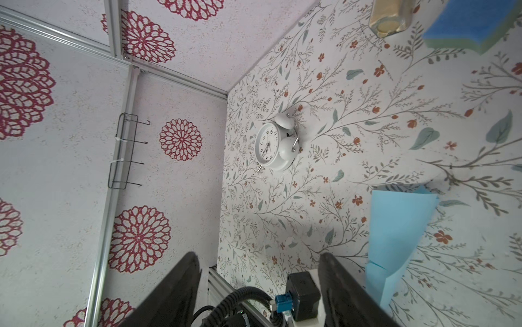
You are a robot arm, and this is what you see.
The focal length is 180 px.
(1) Which horizontal direction in the frame leads the white alarm clock to the paper near 401,211? Format: JSON
Solution: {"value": "right"}
(2) The white alarm clock is the target. Does the paper near 401,211 need to go farther from the camera or closer to it to reach it? Answer with one word. Format: JSON
Solution: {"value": "farther"}
(3) With respect to the picture, does the white alarm clock head down or up to reach the paper near 401,211? Format: JSON
Solution: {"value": "down"}
